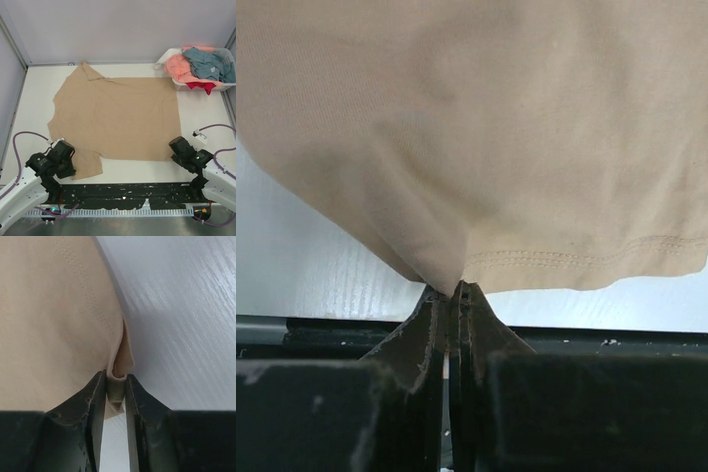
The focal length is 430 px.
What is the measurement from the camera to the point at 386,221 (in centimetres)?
14.3

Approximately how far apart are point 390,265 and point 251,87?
0.074 metres

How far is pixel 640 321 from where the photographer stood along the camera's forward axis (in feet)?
0.718

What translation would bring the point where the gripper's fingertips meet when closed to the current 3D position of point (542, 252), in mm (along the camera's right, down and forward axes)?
(35, -12, 25)

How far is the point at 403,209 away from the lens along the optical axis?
0.466 feet

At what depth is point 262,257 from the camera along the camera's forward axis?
5.90 inches

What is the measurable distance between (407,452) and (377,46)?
0.111 metres

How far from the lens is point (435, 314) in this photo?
0.108 metres

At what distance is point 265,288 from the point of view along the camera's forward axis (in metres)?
0.157

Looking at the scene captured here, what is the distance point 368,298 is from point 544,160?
87 millimetres

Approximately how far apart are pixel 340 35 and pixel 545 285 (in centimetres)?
12.3

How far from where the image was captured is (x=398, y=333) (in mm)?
95

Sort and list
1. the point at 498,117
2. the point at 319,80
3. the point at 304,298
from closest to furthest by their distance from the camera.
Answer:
the point at 319,80
the point at 498,117
the point at 304,298

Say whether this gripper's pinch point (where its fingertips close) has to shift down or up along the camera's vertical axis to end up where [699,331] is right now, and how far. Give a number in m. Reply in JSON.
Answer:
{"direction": "down", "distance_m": 0.034}

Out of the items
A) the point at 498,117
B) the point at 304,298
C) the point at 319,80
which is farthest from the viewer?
the point at 304,298

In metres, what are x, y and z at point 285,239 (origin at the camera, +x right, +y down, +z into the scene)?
(-0.066, 0.001, 0.148)

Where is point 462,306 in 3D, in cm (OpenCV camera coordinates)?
(-0.3, 1.9, 11.4)

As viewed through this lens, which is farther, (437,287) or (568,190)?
(568,190)

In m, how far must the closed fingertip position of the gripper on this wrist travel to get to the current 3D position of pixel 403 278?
0.029

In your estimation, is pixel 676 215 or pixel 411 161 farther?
pixel 676 215

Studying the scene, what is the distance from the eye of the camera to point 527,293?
0.189 meters

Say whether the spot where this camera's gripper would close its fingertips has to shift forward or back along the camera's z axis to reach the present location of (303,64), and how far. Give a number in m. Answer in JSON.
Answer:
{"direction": "back", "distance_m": 0.031}

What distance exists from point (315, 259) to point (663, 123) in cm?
13.7

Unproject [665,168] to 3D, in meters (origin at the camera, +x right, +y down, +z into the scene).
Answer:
(0.074, -0.026, 0.164)

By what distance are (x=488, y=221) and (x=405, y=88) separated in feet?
0.187

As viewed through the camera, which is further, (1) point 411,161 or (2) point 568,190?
(2) point 568,190

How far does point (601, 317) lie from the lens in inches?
8.26
